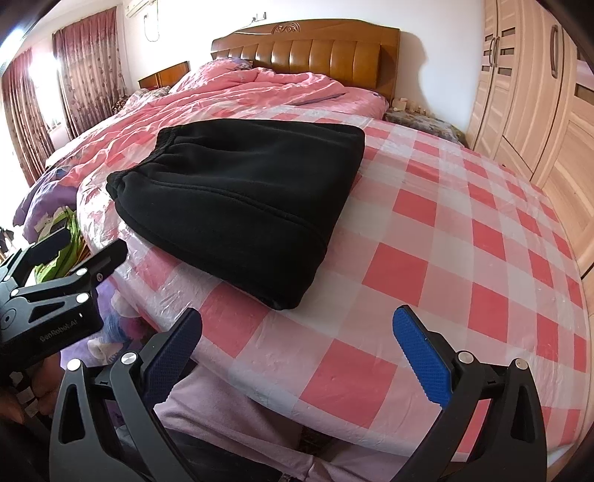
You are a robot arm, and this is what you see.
Taking 71 cm as the threshold, is the point at (375, 131) beyond it from the camera? Answer yes or no.
No.
Please give distance of the point at (355, 223) from the point at (409, 391). Roughly is fine. Tell me briefly.
Approximately 17 cm.
distance from camera to the point at (176, 83)? Roughly is fine. Answer in a sentence.
That's 209 cm.
How far back from the lens is the point at (445, 107)? Roughly is fine. Tell me briefly.
Approximately 117 cm.
Is the point at (171, 415) in front of the point at (409, 391), as seen from the camera? Answer yes or no.
No.
i need the depth for the point at (303, 300)
Roughly is fine. Tell me briefly.
Looks like 18 cm.
distance from the point at (445, 107) to the point at (375, 131)? Roughly is fine. Tell me briefly.
roughly 139 cm
